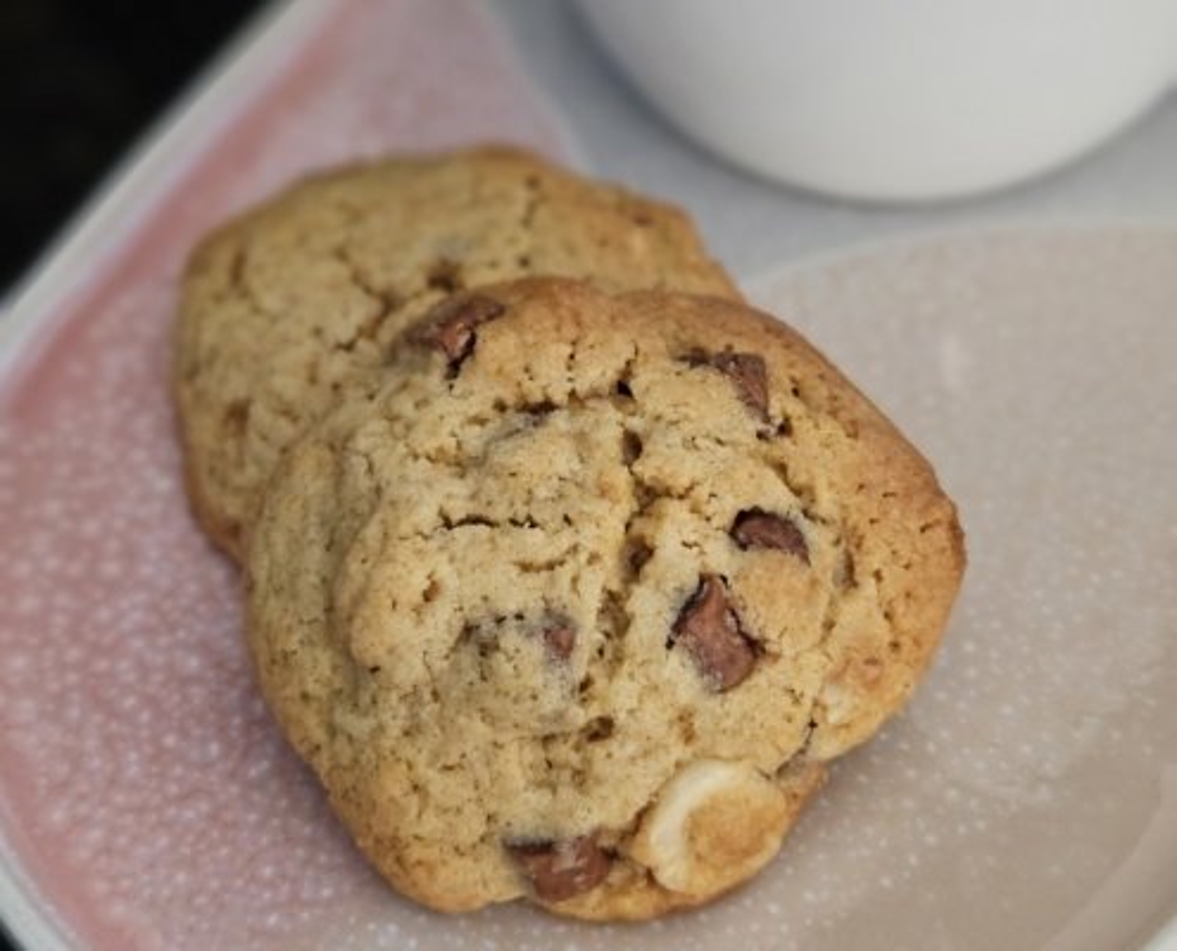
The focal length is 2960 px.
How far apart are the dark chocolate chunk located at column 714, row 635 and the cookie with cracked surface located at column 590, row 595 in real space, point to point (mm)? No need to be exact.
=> 13
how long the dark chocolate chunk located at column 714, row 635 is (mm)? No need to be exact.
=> 11
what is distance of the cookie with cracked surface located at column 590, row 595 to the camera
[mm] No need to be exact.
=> 290
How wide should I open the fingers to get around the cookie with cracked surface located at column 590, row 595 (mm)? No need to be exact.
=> 70
